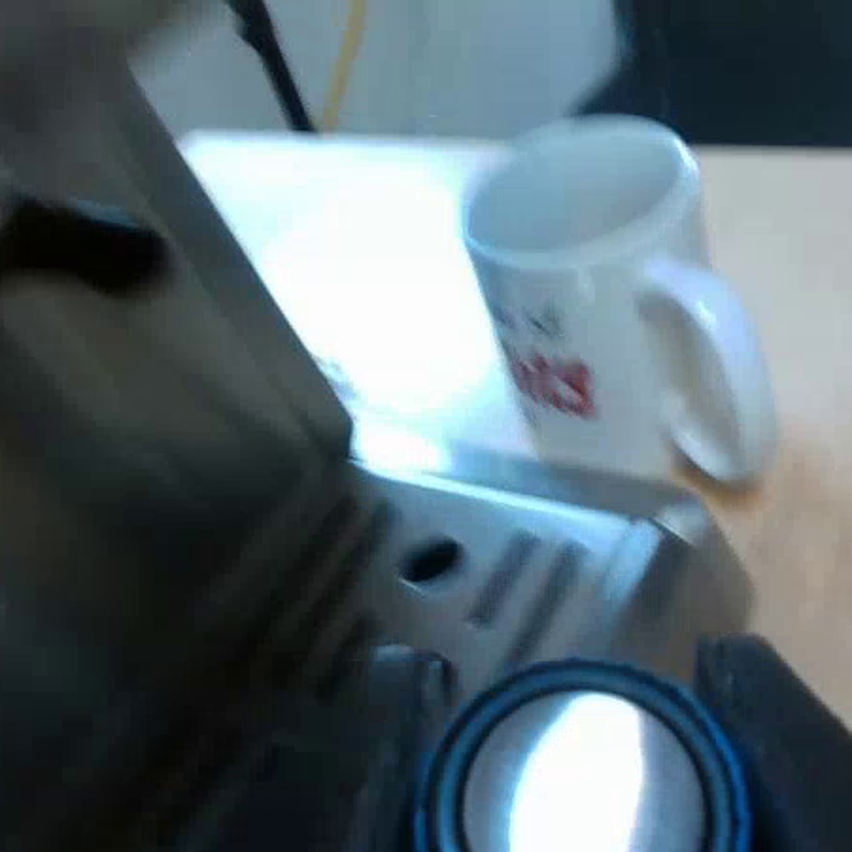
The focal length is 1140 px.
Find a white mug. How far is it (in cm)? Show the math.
Position in the image: (630, 344)
Endpoints: (553, 126), (670, 463)
Size in the image = sqrt((670 - 553)^2 + (463 - 126)^2) = 357 px
Real size ≈ 12.5 cm
Depth = focal length * real size / size in the image = 1140 * 12.5 / 357 = 39.9 cm
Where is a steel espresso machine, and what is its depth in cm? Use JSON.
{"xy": [237, 658], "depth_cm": 31.5}
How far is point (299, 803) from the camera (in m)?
0.09
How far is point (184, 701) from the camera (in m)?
0.31
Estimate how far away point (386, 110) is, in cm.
144.7
